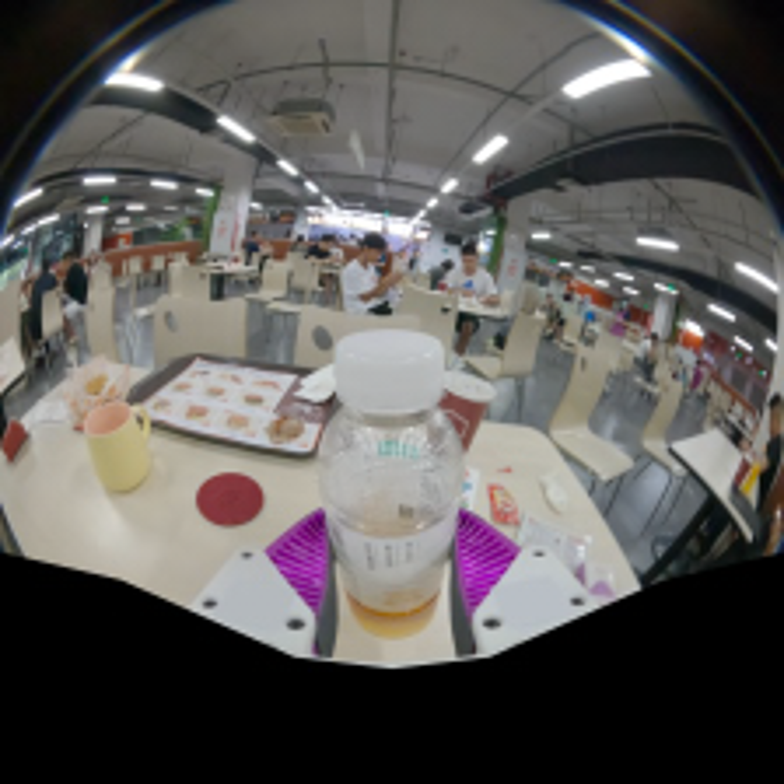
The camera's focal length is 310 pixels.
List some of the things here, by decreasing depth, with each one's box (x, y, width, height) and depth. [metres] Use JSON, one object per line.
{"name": "beige chair", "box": [150, 256, 18, 31], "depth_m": 4.885}
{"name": "beige chair", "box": [290, 259, 32, 45], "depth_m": 3.715}
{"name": "beige chair", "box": [466, 312, 73, 101], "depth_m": 1.884}
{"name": "beige chair", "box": [175, 266, 35, 35], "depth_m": 1.842}
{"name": "beige chair", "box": [396, 284, 62, 76], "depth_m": 1.744}
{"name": "beige chair", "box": [550, 346, 84, 144], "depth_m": 1.345}
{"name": "beige chair", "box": [294, 304, 126, 64], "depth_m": 0.800}
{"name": "beige chair", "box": [154, 294, 94, 74], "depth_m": 0.754}
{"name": "brown serving tray", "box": [126, 354, 214, 104], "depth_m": 0.529}
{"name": "red paper cup", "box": [441, 371, 56, 81], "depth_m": 0.432}
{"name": "red snack packet", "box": [486, 483, 32, 42], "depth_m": 0.398}
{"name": "red round coaster", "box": [196, 472, 70, 53], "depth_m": 0.323}

